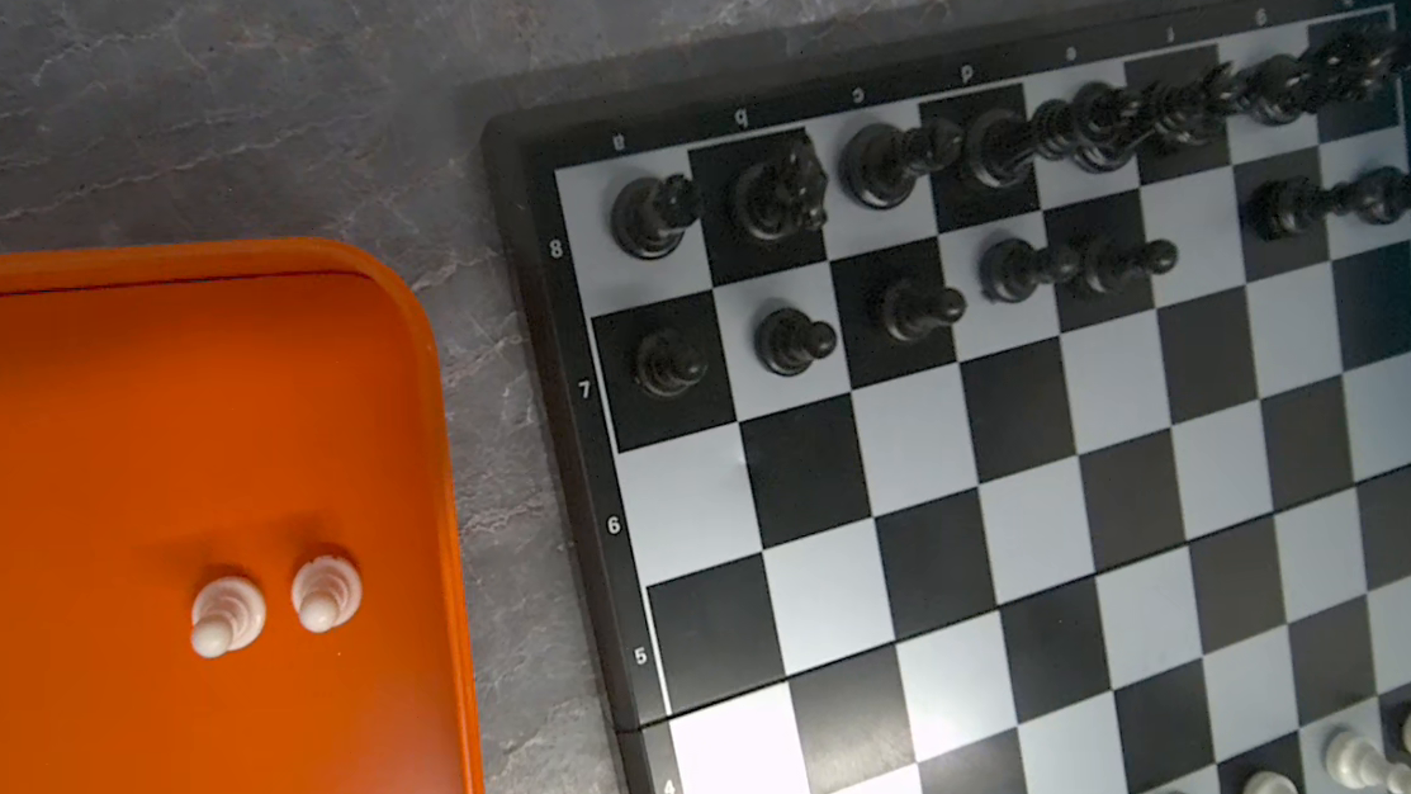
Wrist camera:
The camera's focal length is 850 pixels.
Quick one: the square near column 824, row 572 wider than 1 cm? Yes
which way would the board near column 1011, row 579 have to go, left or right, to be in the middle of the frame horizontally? Left
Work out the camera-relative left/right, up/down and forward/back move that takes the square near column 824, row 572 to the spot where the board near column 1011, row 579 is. 5 cm right; 0 cm down; 1 cm forward
